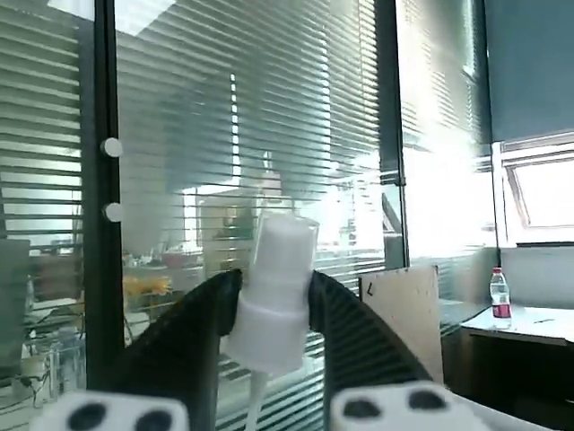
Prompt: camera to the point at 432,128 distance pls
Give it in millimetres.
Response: 1505 mm

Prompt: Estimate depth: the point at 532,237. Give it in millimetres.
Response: 1939 mm

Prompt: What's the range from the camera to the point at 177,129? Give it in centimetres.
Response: 74.3 cm

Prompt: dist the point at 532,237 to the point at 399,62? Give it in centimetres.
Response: 115.5 cm

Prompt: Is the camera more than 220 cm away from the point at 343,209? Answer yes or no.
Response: no

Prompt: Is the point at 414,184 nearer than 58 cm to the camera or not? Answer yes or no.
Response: no

